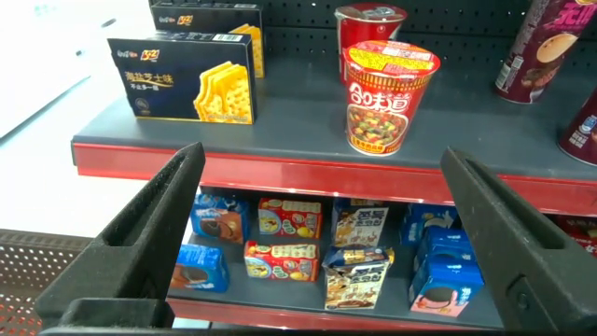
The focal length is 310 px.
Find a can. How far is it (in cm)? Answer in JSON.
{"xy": [558, 18], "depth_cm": 37.8}
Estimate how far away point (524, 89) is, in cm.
43.8
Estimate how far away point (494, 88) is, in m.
0.471
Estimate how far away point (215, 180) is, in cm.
36.1
